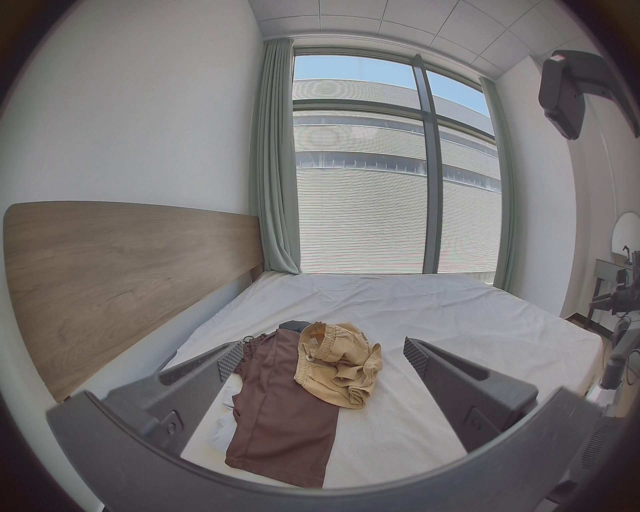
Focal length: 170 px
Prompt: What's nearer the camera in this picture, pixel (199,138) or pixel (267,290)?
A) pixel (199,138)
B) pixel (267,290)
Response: A

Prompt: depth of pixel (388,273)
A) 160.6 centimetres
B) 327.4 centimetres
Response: A

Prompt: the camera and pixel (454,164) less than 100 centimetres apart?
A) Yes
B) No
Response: B

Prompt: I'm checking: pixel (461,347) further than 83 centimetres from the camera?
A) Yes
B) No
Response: B

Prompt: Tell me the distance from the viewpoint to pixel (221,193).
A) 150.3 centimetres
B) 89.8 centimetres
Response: B

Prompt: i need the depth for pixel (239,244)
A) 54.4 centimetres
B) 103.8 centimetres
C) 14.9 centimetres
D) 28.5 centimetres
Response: B

